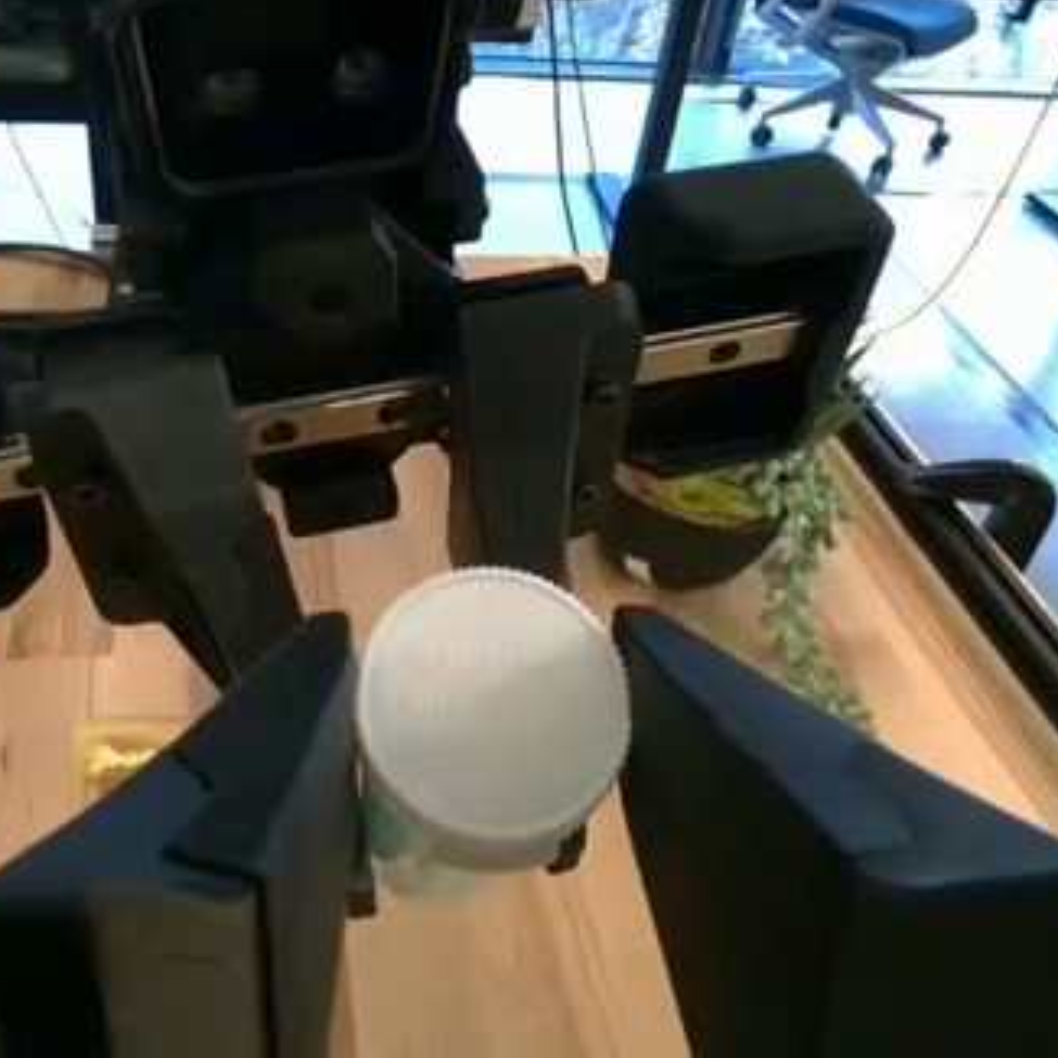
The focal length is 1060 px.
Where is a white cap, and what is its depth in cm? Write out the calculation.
Pixel: (476, 698)
Opposite edges: (478, 567), (506, 871)
Size in the image = sqrt((506 - 478)**2 + (871 - 567)**2) = 305 px
Actual size ~ 2.8 cm
Distance from the camera = focal length * actual size / size in the image = 1060 * 2.8 / 305 = 9.7 cm
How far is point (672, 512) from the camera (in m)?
0.467
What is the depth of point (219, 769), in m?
0.071
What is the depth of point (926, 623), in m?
0.507
